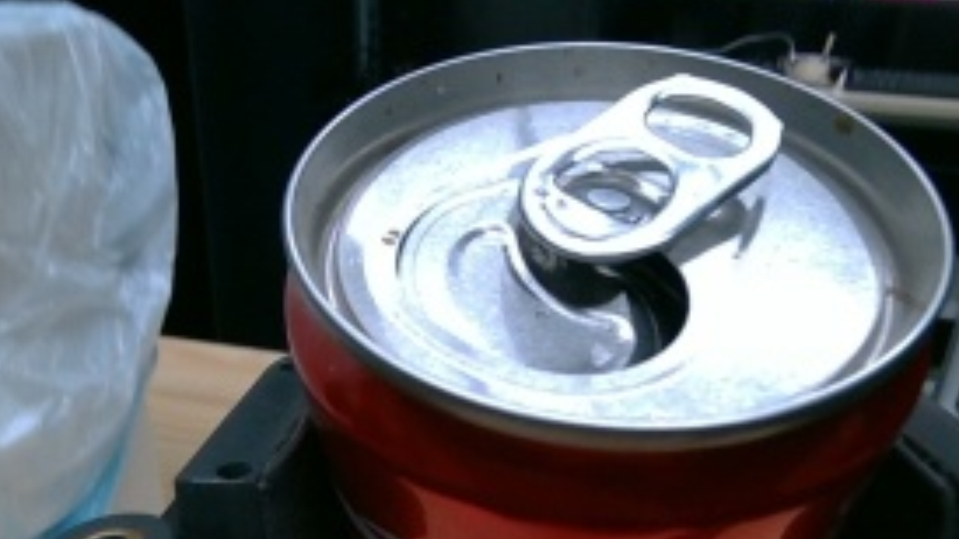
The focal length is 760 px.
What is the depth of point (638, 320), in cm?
7.5
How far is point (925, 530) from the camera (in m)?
0.08
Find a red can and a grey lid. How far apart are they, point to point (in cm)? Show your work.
Red can: pixel (621, 243), depth ≈ 7.6 cm
Grey lid: pixel (596, 316), depth ≈ 7.5 cm
Difference in the image plane ≈ 0.8 cm
Depth difference = 7.6 - 7.5 = 0.1 cm
Total distance = sqrt(difference in the image plane^2 + depth difference^2) = sqrt(0.8^2 + 0.1^2) = 0.8 cm
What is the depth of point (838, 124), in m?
0.09
